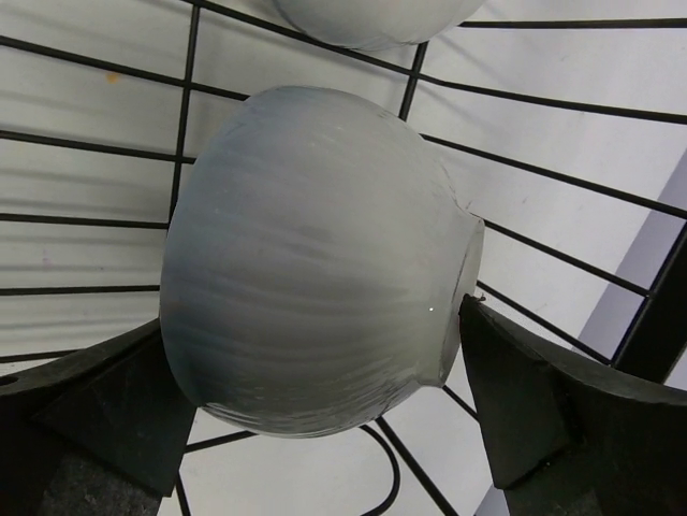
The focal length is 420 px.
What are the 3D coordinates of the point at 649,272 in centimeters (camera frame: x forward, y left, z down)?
(47.7, -34.1, 2.0)

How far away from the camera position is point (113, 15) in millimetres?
141

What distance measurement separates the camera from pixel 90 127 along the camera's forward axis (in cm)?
15.2

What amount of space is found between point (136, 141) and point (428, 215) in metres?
0.121

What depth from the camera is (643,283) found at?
480 millimetres

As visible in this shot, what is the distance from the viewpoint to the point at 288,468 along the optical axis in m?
0.303

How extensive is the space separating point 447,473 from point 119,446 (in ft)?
1.454

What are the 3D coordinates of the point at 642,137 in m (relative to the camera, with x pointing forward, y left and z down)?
(0.375, -0.261, -0.106)

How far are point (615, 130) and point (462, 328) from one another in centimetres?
29.8

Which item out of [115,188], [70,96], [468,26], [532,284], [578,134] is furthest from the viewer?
[532,284]

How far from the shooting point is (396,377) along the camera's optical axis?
0.351 feet

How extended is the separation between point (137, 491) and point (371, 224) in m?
0.082

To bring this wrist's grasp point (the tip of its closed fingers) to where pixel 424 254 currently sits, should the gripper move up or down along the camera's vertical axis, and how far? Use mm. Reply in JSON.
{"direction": "up", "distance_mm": 19}

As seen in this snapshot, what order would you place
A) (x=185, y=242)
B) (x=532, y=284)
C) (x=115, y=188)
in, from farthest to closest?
(x=532, y=284) > (x=115, y=188) > (x=185, y=242)

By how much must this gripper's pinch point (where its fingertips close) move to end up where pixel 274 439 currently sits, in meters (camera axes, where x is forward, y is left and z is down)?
(0.132, 0.047, 0.104)

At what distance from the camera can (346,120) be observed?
10.2cm

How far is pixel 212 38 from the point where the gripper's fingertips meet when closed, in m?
0.113

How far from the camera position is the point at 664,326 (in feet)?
0.423

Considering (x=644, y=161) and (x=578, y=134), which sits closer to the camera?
(x=578, y=134)

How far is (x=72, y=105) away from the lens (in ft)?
0.481

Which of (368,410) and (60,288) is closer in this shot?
(368,410)

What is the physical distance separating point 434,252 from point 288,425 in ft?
0.182

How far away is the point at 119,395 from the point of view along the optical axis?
8.9 cm

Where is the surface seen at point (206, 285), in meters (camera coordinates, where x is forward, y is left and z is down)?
(0.088, 0.031, 0.006)

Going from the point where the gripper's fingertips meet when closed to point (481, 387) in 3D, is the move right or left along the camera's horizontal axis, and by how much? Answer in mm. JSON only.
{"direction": "right", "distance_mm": 44}

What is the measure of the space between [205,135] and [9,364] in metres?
0.125
